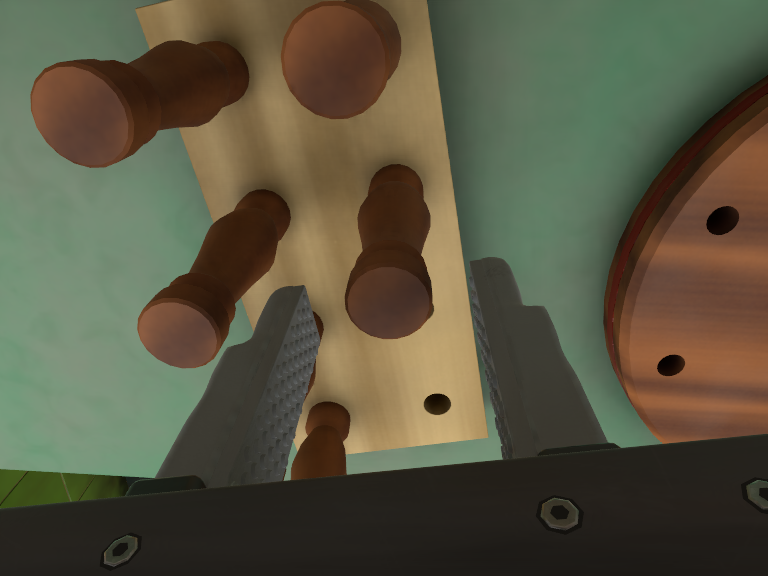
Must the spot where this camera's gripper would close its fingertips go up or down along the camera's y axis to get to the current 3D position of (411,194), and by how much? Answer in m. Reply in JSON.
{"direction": "up", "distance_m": 0.041}

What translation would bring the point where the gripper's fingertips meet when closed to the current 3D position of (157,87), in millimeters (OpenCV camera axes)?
(-69, -63, 2)

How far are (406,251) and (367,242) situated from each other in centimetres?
2.2

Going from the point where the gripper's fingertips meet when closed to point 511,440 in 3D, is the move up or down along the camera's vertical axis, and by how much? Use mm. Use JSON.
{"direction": "down", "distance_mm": 20}

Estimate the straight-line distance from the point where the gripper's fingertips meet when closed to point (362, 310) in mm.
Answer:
9

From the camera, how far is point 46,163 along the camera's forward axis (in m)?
0.280

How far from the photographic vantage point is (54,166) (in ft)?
0.920

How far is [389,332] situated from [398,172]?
10.1 centimetres

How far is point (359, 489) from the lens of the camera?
0.208 feet

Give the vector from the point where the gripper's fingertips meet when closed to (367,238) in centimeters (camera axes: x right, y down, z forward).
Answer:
(-0.8, -2.1, 3.0)

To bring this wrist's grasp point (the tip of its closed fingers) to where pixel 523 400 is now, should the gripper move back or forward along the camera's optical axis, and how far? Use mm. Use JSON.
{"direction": "back", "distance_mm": 63}

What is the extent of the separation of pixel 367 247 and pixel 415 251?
0.60 inches

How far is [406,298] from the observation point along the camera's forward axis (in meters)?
0.152

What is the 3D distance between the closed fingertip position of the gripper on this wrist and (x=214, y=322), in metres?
0.054

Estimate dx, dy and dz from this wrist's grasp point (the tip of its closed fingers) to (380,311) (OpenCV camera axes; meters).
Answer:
(-0.003, 0.003, 0.001)

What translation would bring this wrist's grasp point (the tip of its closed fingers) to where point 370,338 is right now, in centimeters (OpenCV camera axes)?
(-1.0, 2.4, 13.7)

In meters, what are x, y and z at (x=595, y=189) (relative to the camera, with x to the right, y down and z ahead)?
(0.111, -0.052, 0.274)

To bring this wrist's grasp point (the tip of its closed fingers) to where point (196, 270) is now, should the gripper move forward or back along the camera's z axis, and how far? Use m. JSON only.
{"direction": "forward", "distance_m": 0.030}

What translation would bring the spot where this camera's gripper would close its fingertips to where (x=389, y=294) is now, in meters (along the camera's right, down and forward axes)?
(-0.001, -0.002, -0.001)

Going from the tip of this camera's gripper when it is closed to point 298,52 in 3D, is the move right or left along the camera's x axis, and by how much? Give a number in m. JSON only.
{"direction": "left", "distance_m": 0.022}
